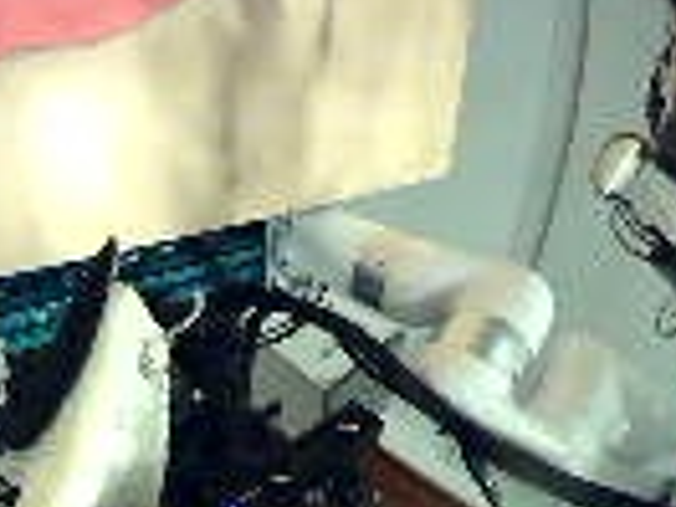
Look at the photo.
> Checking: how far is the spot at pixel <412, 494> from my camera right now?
143.6 centimeters
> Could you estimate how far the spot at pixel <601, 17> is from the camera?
79.3 centimeters
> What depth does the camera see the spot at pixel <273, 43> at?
32.9 centimeters
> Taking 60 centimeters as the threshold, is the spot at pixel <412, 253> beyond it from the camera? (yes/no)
No
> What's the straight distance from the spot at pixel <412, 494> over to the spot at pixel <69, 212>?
162.8 centimeters
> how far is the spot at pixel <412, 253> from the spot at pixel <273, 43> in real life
25.7 centimeters
